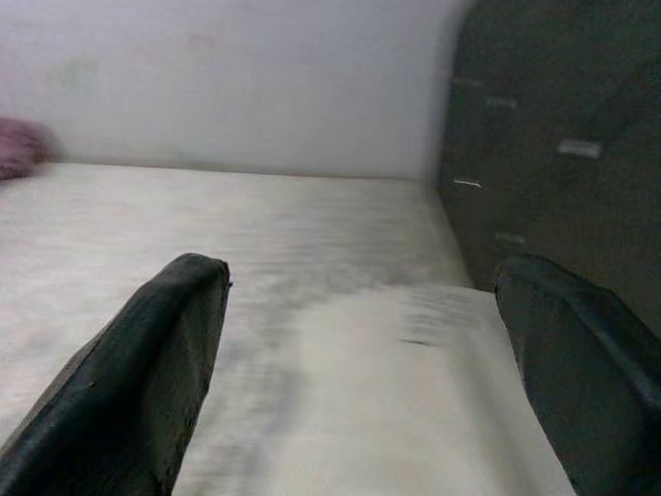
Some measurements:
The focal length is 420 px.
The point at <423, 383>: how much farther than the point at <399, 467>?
approximately 2.6 inches
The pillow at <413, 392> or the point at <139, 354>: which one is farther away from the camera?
the pillow at <413, 392>
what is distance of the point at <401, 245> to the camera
approximately 36.5 inches
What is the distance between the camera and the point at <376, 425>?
approximately 13.7 inches
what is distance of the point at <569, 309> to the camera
approximately 2.9 inches
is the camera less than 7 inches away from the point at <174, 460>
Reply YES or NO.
YES
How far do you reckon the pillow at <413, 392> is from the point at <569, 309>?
approximately 12.7 inches
